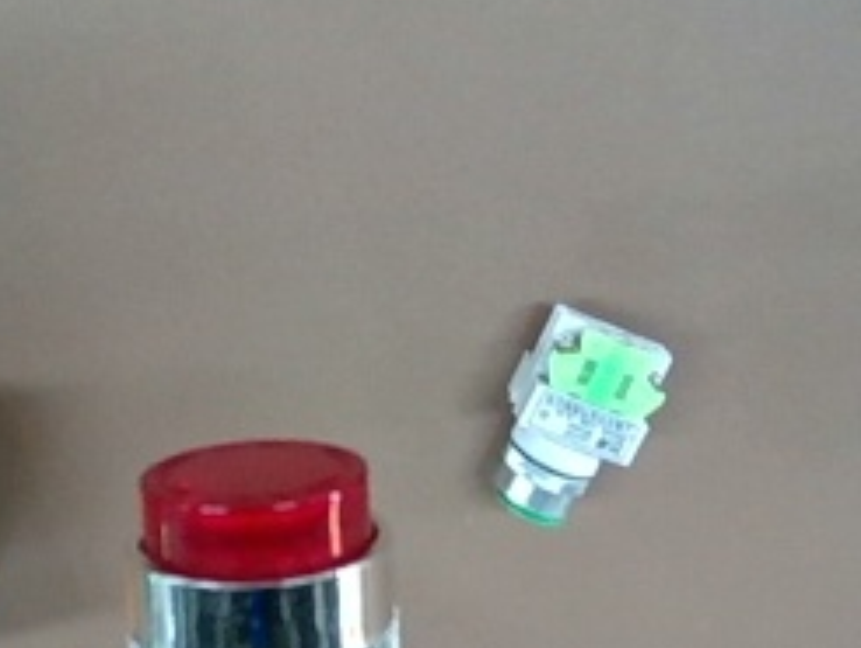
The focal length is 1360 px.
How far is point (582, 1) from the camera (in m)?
0.384
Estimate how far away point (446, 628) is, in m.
0.454
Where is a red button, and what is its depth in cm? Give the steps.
Position in the image: (260, 506)
Opposite edges: (145, 511), (369, 511)
Size in the image = 369 - 145 = 224 px
Physical size ≈ 2.2 cm
Distance = focal length · physical size / size in the image = 1360 · 2.2 / 224 = 13.4 cm
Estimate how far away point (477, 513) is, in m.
0.439
